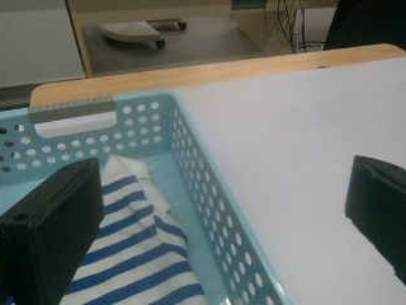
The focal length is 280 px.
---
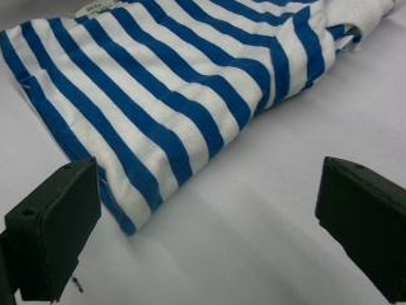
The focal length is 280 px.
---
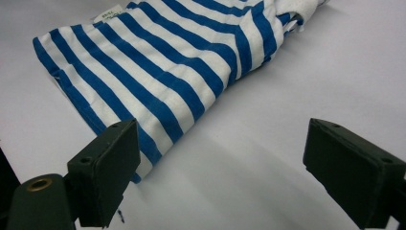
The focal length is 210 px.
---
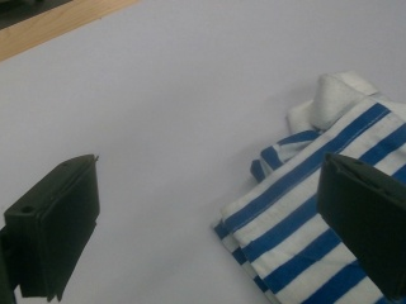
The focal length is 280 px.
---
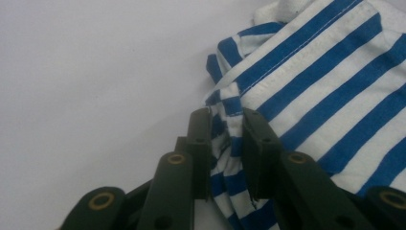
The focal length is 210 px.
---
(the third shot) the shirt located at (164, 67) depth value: 15.4 cm.
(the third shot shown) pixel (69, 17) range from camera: 21.6 cm.
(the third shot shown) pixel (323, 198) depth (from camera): 11.2 cm.
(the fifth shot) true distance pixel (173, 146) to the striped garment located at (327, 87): 8.5 cm.
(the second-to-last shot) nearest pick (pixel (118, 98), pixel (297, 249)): Pixel (297, 249).
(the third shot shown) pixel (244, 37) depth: 13.6 cm.
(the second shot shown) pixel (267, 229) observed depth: 12.5 cm.
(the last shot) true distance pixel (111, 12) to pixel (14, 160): 10.9 cm.
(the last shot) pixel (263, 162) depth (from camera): 6.9 cm.
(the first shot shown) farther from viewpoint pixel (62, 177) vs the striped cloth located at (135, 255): The striped cloth located at (135, 255).
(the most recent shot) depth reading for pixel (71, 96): 11.7 cm.
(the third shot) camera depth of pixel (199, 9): 17.2 cm.
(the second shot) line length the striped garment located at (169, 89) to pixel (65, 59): 7.3 cm.
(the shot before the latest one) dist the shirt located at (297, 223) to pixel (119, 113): 15.4 cm.
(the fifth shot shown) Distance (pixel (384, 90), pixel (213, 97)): 8.9 cm.
